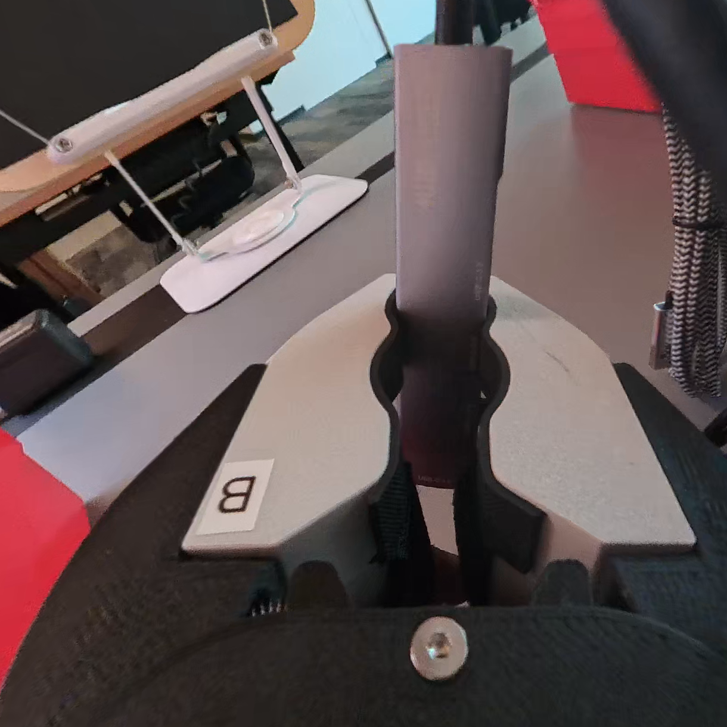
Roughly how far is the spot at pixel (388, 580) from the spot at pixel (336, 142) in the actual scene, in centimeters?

358.0 centimeters

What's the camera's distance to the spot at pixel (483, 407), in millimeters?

114 millimeters

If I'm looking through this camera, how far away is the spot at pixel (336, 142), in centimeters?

335.2 centimeters

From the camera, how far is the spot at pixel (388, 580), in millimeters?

187 millimeters

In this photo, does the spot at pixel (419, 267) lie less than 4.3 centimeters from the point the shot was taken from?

no

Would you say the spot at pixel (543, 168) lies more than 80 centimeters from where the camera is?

no

